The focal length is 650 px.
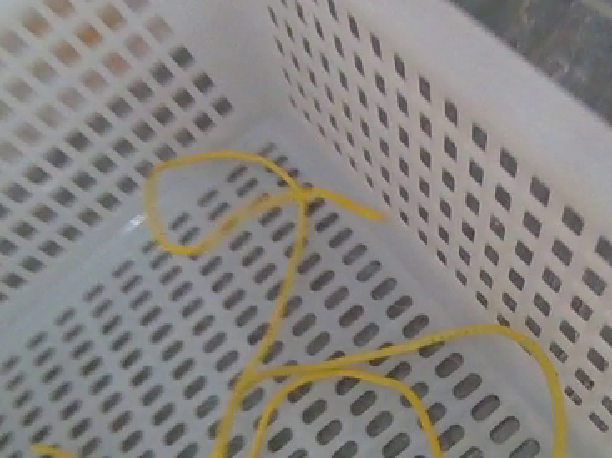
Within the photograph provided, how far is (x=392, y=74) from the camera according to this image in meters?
0.180

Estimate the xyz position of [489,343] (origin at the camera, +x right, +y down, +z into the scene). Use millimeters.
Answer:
(61, 39, 212)

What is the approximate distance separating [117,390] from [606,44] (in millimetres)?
241

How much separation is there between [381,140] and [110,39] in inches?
4.24

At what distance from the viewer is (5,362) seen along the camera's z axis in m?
0.288

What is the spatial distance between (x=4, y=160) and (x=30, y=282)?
0.188 ft

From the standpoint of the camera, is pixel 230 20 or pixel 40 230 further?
pixel 40 230

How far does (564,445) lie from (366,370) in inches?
2.81

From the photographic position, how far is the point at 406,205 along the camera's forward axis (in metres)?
0.224

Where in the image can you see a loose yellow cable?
[357, 375]

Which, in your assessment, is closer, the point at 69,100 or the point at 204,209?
the point at 69,100

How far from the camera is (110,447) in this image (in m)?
0.253

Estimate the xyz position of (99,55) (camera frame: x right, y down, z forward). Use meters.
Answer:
(-0.074, -0.063, 0.249)

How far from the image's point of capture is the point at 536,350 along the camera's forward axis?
184mm

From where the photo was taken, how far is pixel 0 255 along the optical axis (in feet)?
0.903

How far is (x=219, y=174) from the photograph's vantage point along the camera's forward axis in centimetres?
28.7

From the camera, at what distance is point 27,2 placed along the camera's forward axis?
0.751ft
